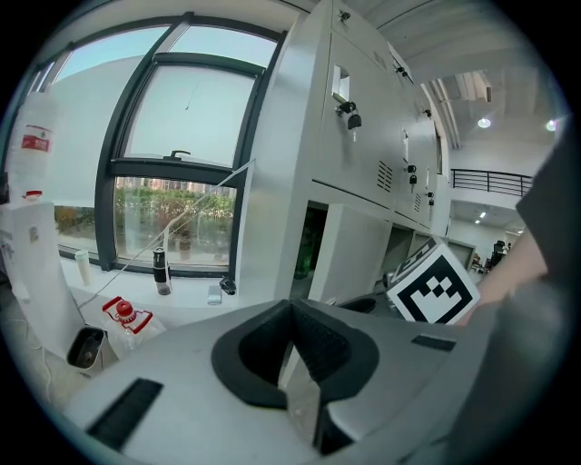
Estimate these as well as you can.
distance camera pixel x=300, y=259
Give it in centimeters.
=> 36.0cm
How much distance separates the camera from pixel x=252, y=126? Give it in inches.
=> 28.2in
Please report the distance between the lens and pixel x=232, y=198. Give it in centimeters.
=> 82.3cm
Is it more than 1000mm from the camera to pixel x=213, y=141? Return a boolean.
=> false
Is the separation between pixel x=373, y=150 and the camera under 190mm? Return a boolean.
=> false
